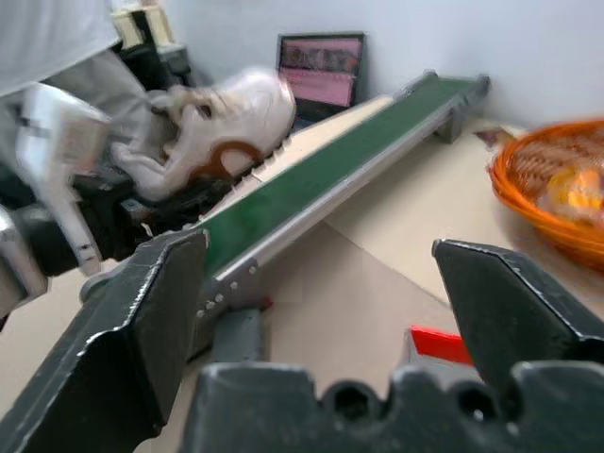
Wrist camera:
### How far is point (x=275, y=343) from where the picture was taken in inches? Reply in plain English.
It's roughly 13.3 inches from the lens.

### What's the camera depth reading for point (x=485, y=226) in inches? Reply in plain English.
Close to 16.6 inches.

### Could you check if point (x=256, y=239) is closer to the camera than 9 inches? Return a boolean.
False

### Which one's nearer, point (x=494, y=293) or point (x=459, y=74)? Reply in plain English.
Point (x=494, y=293), it seems.

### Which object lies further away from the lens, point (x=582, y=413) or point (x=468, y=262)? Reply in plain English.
Point (x=468, y=262), it's more distant.

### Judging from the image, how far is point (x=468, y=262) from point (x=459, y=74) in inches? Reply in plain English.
My estimate is 26.8 inches.

